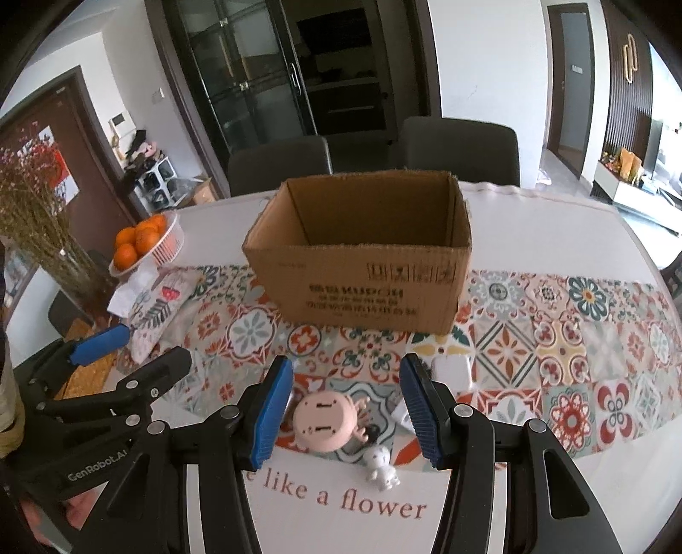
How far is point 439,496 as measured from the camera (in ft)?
0.654

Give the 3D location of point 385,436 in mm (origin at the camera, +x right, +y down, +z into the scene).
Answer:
(44, 156, 255)

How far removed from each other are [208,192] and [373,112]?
2.205 meters

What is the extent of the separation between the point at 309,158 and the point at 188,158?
57.60 inches

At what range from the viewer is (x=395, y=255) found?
0.741 ft

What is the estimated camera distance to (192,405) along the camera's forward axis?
31.5 cm

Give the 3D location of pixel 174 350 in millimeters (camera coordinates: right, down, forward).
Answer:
(-99, 33, 126)

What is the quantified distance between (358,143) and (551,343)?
9.897ft

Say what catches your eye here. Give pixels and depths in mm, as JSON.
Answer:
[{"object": "cardboard box", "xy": [362, 273], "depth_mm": 254}, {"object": "round pink plug", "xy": [325, 423], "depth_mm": 245}, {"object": "white charger", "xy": [453, 372], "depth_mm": 259}]

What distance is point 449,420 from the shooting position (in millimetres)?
73

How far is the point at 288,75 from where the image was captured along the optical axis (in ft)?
3.497

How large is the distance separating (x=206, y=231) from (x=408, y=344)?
0.587 meters

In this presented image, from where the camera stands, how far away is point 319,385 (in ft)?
1.016

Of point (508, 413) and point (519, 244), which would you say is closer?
point (508, 413)

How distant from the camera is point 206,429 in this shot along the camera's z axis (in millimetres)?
66

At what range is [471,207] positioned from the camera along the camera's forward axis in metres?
0.480

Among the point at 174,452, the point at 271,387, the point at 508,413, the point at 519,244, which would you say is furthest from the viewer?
the point at 519,244

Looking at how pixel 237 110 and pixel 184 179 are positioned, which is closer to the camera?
pixel 237 110
